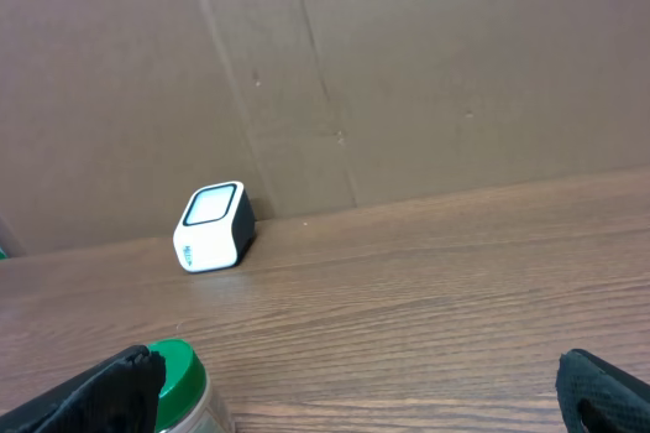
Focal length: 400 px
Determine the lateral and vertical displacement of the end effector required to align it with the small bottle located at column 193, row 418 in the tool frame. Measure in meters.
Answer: left by 0.112 meters, down by 0.151 meters
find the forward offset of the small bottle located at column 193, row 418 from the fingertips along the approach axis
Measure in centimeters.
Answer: 10.7 centimeters
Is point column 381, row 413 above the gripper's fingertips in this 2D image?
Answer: no
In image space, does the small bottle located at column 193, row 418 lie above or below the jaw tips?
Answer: below
